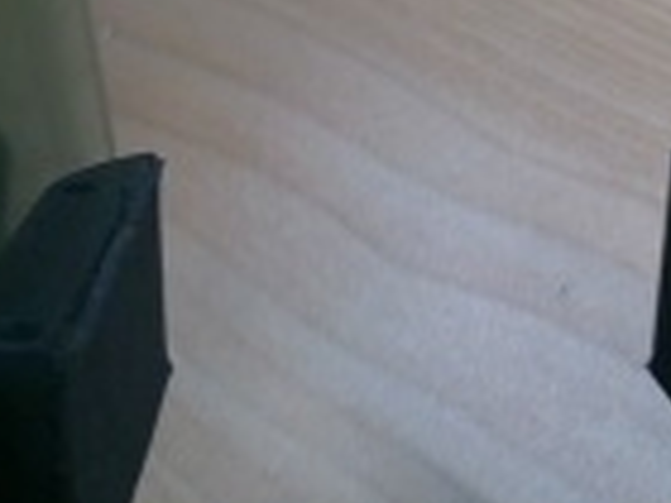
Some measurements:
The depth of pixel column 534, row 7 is one hundred eighty millimetres.
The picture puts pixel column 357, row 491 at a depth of one hundred thirty-three millimetres.
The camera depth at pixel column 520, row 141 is one hundred sixty-three millimetres.
